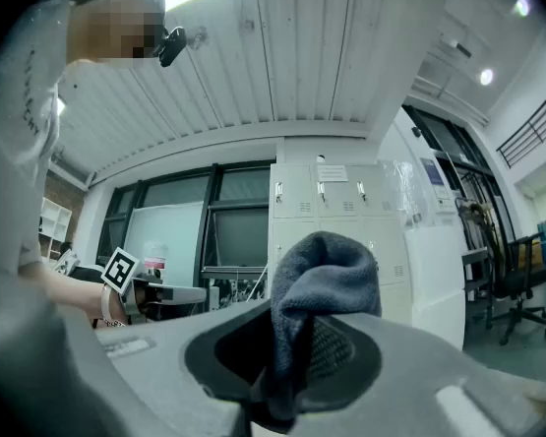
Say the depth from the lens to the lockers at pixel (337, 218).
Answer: 910 millimetres
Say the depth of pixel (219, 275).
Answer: 1621 millimetres
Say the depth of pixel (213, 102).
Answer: 1552 millimetres
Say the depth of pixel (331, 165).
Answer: 1060 millimetres
